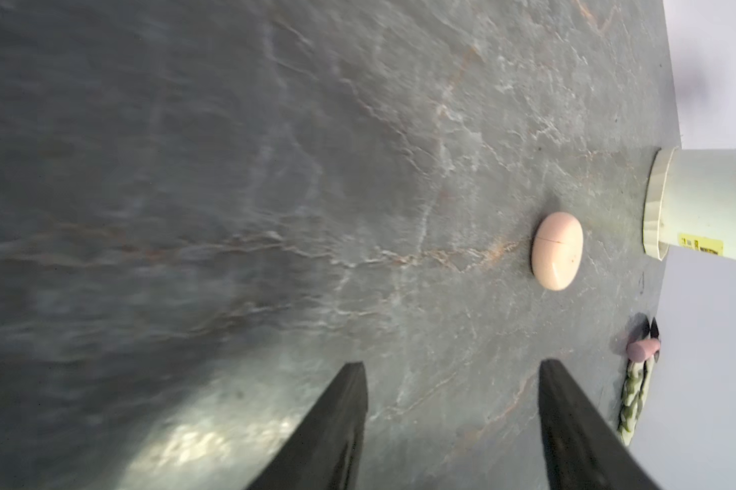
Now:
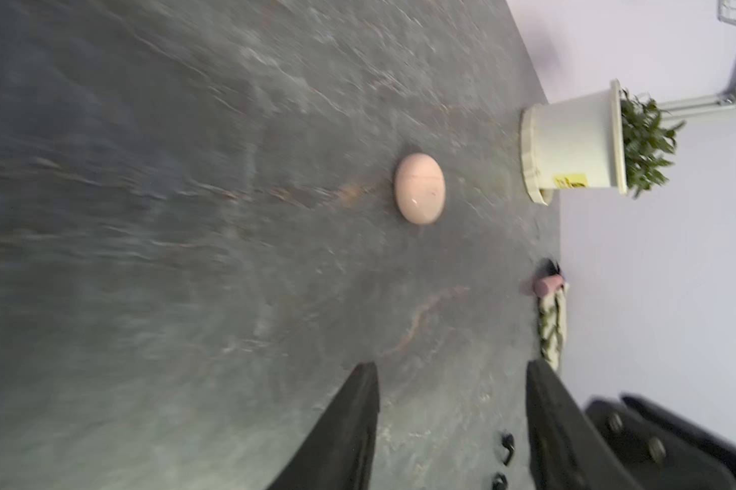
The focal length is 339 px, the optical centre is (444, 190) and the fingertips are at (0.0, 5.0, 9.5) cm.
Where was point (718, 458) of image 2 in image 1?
out of view
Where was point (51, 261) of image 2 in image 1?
[263, 332]
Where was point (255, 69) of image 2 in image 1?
[444, 127]
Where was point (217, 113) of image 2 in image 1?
[406, 176]
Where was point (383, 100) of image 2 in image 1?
[539, 150]
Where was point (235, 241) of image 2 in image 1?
[398, 308]
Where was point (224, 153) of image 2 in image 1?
[405, 217]
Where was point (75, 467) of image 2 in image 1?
out of view
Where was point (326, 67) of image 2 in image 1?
[500, 119]
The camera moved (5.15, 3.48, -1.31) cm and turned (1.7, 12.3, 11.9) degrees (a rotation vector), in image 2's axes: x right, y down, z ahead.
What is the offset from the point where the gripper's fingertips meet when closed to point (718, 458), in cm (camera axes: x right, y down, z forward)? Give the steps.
Same point in image 1: out of view, so can't triangulate
Estimated depth ≈ 13.0 cm
Right of the camera ≈ 10.5 cm
Down from the camera ≈ 9.7 cm
Offset = (right, down, depth) − fingertips = (10.5, 9.7, 13.0) − (0.0, 5.0, 9.5) = (10.5, 4.7, 3.5) cm
Is that point where the fingertips would close? no
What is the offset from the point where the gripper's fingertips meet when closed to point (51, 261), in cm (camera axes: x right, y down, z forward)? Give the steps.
Same point in image 1: (263, 332)
Lens distortion: small
Corrected for the turn = (263, 332) rotated by (-1.7, -12.3, -11.9) degrees = (195, 414)
Parallax in y = 414 − 261 = 153 px
Pixels from centre = 414 − 190 = 224 px
Depth = (focal length × move down − pixels from centre × move ahead) / parallax = (339 × 3.48 − 224 × (-1.31)) / 153 = (1179.72 − (-293.44)) / 153 = 1473.16 / 153 = 9.6 cm
Right of the camera = (x − centre x) × depth / focal length = (51 − 444) × 9.6 / 339 = -11.1 cm
Down from the camera = (y − centre y) × depth / focal length = (261 − 190) × 9.6 / 339 = 2.0 cm
Offset = (right, down, depth) − fingertips = (-11.1, 2.0, 9.6) − (0.0, 5.0, 9.5) = (-11.1, -3.0, 0.1) cm
Is that point where the fingertips would close? no
